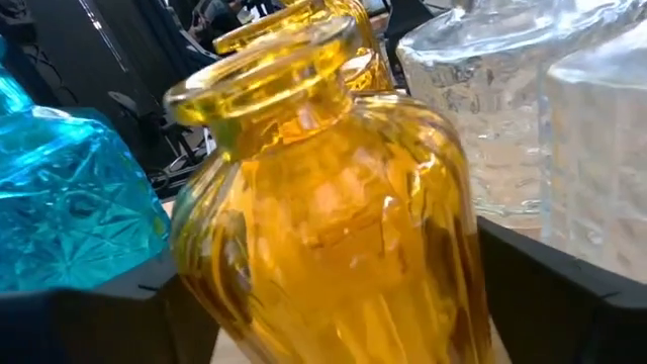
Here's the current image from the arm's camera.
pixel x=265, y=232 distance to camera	70 mm
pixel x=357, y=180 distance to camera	72 mm
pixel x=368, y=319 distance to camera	76 mm
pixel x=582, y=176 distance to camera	82 mm
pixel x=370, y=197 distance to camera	71 mm
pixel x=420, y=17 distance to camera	482 mm
